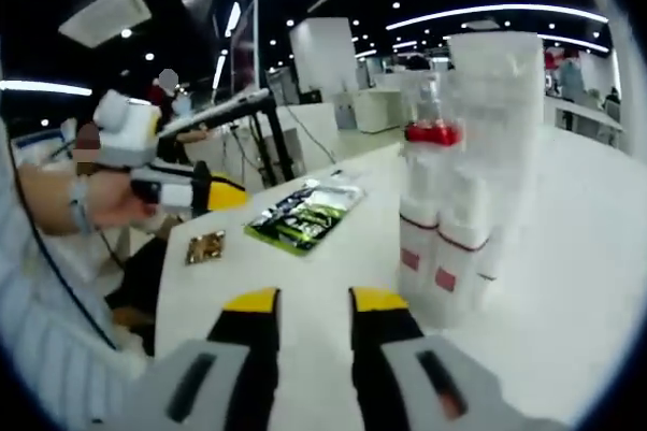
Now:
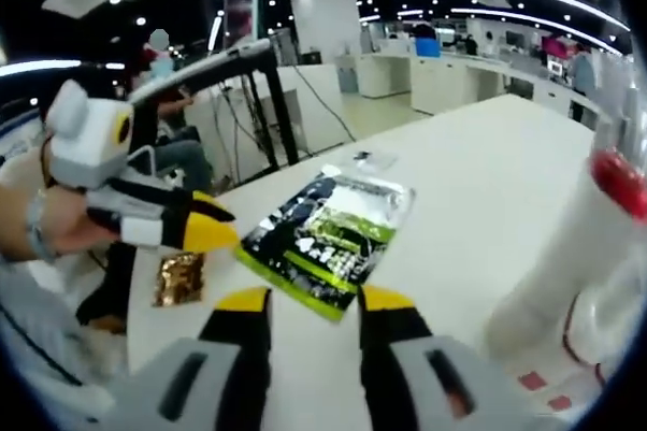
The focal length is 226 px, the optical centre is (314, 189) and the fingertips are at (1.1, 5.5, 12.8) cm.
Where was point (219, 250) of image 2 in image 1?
[233, 227]
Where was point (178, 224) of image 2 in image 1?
[204, 190]
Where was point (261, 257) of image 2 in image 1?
[261, 230]
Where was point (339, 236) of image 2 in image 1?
[311, 216]
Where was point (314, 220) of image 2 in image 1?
[297, 209]
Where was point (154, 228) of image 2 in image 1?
[186, 192]
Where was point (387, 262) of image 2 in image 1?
[340, 227]
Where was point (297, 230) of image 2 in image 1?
[285, 215]
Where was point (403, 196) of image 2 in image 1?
[357, 193]
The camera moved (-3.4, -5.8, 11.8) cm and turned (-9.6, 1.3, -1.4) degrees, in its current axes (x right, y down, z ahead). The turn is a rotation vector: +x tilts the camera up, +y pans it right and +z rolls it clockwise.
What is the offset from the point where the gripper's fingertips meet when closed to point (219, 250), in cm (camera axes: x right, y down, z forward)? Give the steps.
Same point in image 1: (233, 227)
Lens distortion: small
Corrected for the turn = (233, 227) rotated by (9.6, -1.3, 1.4) degrees = (228, 187)
Shift in y = 187 − 250 = -63 px
Pixels from centre = 187 − 189 = -2 px
Depth = (focal length × move down − pixels from centre × move ahead) ÷ shift = (226 × (-5.8) − (-2) × 11.8) ÷ (-63) = (-1310.8 − (-23.6)) ÷ (-63) = -1287.2 ÷ (-63) = 20.4 cm
Right of the camera ≈ -9.4 cm
Down from the camera ≈ 6.2 cm
Offset = (right, down, depth) − fingertips = (-9.4, 6.2, 20.4) − (1.1, 5.5, 12.8) = (-10.5, 0.7, 7.6) cm
Between the fingers? no
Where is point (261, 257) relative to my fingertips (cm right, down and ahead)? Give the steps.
Same point in image 1: (261, 230)
Lens distortion: small
Corrected for the turn = (261, 230) rotated by (9.6, -1.3, 1.4) degrees = (256, 190)
Shift in y = 190 − 257 = -67 px
Pixels from centre = 190 − 189 = 1 px
Depth = (focal length × move down − pixels from centre × move ahead) ÷ shift = (226 × (-5.8) − 1 × 11.8) ÷ (-67) = (-1310.8 − 11.8) ÷ (-67) = -1322.6 ÷ (-67) = 19.7 cm
Right of the camera ≈ -4.9 cm
Down from the camera ≈ 6.3 cm
Offset = (right, down, depth) − fingertips = (-4.9, 6.3, 19.7) − (1.1, 5.5, 12.8) = (-6.0, 0.8, 6.9) cm
Between the fingers? no
